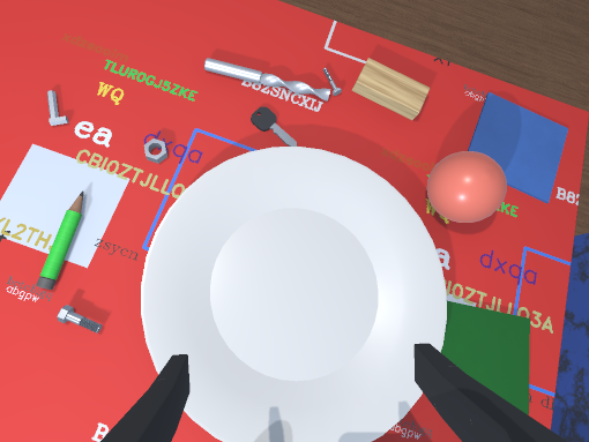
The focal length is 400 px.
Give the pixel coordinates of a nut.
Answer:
[151, 147]

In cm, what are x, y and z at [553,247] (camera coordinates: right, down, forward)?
(25.9, 2.6, 42.3)

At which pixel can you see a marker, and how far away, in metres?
(61, 245), 0.334 metres

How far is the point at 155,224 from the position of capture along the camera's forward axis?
363mm

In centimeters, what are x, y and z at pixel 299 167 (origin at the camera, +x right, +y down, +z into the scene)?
(0.4, -5.1, 38.3)

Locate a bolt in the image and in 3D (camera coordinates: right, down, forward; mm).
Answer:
[77,319], at (-181, 82, 325)

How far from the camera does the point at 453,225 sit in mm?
411

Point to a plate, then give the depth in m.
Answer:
(293, 301), 0.363 m

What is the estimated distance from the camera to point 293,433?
0.33 metres

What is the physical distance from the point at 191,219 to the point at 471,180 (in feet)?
0.81

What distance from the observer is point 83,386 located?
32.3 centimetres

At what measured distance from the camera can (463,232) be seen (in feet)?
1.35

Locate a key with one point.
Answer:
[270, 124]

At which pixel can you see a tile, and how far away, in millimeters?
[490, 350], 382 millimeters

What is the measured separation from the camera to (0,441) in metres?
0.30

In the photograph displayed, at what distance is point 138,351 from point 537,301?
37.4 cm

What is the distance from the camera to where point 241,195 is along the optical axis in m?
0.37

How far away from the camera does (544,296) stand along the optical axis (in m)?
0.41

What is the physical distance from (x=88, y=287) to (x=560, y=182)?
48.1 centimetres
